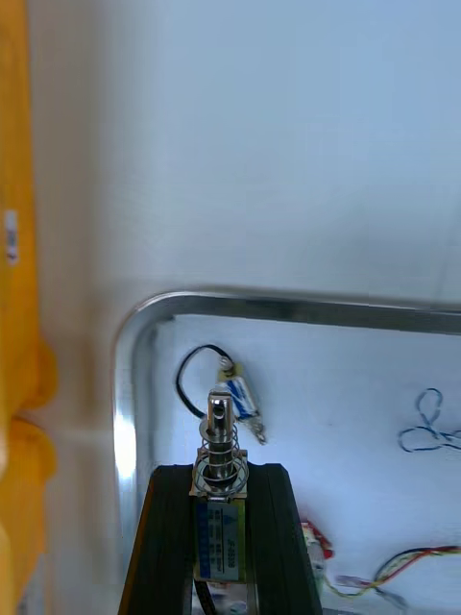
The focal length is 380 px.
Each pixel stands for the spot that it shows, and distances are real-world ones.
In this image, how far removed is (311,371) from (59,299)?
0.150 m

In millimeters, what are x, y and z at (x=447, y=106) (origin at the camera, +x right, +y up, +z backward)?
(107, 91, -176)

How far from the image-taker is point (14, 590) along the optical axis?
19.2 centimetres

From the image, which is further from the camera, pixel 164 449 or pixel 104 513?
pixel 104 513

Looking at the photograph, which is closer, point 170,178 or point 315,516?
point 170,178

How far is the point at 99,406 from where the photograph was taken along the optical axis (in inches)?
9.20

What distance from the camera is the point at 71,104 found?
18.4 cm

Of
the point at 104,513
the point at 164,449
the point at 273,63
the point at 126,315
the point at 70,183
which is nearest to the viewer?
the point at 273,63

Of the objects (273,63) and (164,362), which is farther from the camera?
(164,362)

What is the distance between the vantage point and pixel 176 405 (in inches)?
8.92

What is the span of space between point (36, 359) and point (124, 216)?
100 millimetres

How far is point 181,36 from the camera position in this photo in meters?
0.173

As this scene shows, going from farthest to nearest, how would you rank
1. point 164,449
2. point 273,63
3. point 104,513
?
point 104,513
point 164,449
point 273,63

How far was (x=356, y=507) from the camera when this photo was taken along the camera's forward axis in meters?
0.243

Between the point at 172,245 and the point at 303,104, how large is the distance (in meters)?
0.094

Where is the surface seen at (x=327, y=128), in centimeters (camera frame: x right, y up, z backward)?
(5.1, 8.2, -18.1)

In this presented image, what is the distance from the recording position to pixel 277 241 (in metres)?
0.198

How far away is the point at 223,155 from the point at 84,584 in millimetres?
318

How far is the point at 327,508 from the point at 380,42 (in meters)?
0.265

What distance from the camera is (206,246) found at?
0.659 feet

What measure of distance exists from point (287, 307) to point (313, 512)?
0.508 feet

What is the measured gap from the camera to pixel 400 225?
0.632 feet

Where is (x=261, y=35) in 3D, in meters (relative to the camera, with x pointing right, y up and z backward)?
(0.018, 0.120, -0.171)
